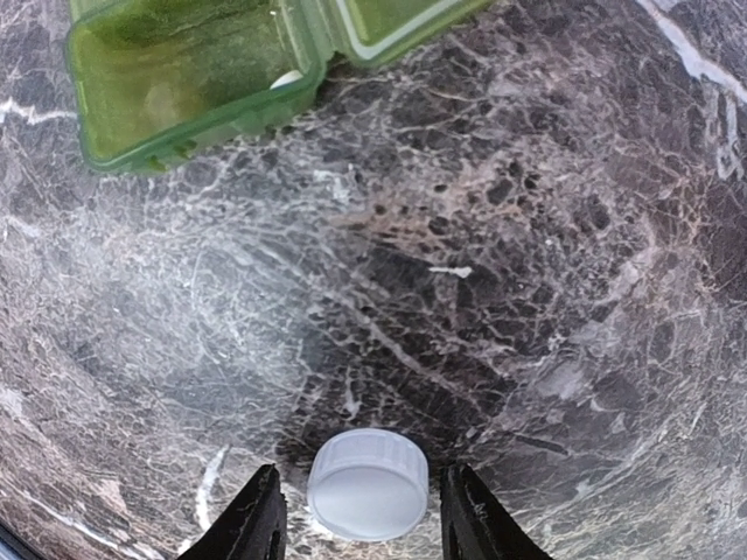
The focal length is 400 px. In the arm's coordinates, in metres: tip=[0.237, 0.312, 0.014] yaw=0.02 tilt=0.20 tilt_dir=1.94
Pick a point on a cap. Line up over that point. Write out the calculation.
Cap: at (369, 473)
Spot straight below the gripper: (363, 483)
Error right in the picture: about 0.002 m
Error up in the picture: about 0.013 m
Picture right, in the arm's axes = (cos(yaw), sin(yaw)) = (cos(0.02), sin(0.02)) = (1.000, 0.020)
Picture up, in the arm's axes = (-sin(yaw), cos(yaw)) = (-0.020, 1.000)
Move = error right * picture right + error up * picture up = 0.002 * (1.000, 0.020) + 0.013 * (-0.020, 1.000) = (0.002, 0.013) m
Goal = tip + move = (0.237, 0.312) + (0.002, 0.013) = (0.239, 0.325) m
Distance to move = sqrt(0.002^2 + 0.013^2) = 0.013 m
Lined up to begin with (within 0.02 m)? 0.013 < 0.02, so yes
